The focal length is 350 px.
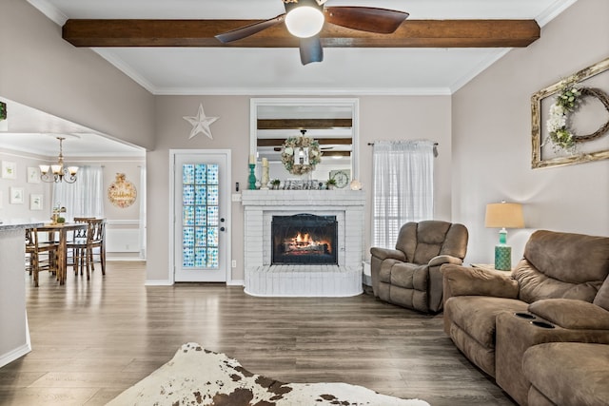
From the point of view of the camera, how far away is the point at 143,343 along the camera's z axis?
3.15 metres

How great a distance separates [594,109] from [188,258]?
16.7ft

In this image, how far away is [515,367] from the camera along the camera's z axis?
7.00 ft

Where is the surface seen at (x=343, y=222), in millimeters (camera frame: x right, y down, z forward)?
(574, 284, 5242)

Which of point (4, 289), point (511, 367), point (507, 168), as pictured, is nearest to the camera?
point (511, 367)

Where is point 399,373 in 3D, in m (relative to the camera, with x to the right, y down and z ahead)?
(0.69, 1.25, 2.58)

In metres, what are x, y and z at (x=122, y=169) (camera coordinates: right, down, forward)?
(-4.32, -0.79, 8.34)

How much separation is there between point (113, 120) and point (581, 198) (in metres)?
4.83

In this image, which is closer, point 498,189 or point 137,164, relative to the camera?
point 498,189

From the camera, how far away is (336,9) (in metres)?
2.26

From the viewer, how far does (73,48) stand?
3463 mm

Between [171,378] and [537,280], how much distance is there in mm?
2851

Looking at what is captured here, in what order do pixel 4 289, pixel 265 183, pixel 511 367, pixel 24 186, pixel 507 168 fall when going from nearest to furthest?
pixel 511 367, pixel 4 289, pixel 507 168, pixel 265 183, pixel 24 186

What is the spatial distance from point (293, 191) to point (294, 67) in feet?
5.56

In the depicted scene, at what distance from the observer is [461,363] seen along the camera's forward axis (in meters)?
2.73

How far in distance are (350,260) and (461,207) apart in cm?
175

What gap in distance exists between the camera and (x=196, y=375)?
7.92 feet

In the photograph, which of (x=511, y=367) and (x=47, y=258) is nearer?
(x=511, y=367)

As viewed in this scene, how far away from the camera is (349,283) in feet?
15.6

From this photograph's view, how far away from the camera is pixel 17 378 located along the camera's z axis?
2520mm

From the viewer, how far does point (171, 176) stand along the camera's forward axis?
539cm

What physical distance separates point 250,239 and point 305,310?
152cm

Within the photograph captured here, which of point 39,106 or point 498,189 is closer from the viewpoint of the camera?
point 39,106
